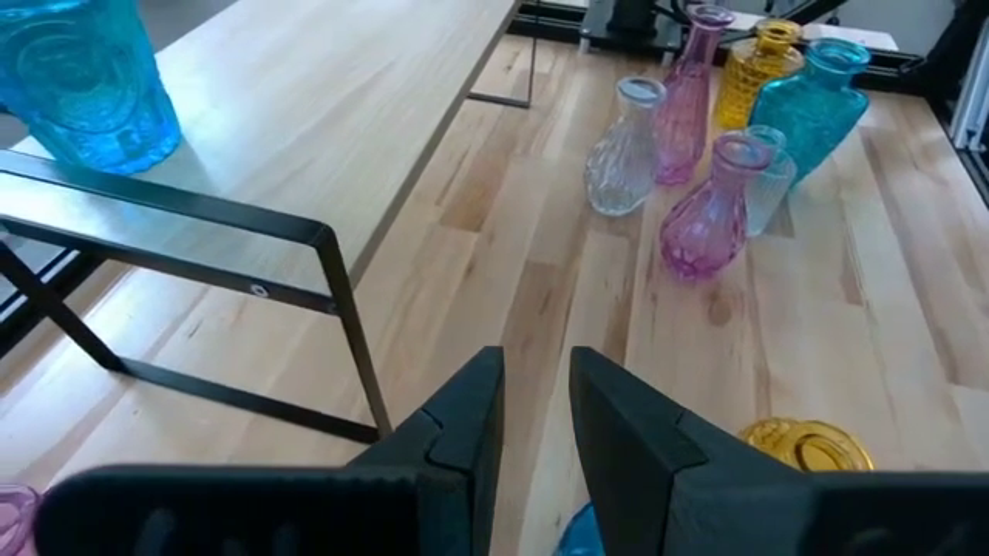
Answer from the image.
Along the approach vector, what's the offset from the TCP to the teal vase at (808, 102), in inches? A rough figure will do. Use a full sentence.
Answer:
The gripper's remaining advance to be level with the teal vase at (808, 102) is 13 inches.
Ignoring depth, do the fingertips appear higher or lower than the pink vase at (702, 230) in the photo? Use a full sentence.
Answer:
In the photo, the fingertips appear lower than the pink vase at (702, 230).
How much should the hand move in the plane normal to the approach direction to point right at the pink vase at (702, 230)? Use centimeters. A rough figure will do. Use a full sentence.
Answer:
Aligning the claw with the pink vase at (702, 230) in the gripper's frame takes 14 centimeters right and 3 centimeters down.
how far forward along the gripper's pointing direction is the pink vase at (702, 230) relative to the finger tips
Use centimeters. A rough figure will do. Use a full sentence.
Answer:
The gripper's remaining advance to be level with the pink vase at (702, 230) is 26 centimeters.
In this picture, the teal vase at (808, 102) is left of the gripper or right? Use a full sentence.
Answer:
Horizontally, the teal vase at (808, 102) is offset from the gripper to the right.
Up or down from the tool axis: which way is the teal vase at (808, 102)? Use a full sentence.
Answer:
For pointing at the teal vase at (808, 102), the required vertical shift in the gripper frame is up.
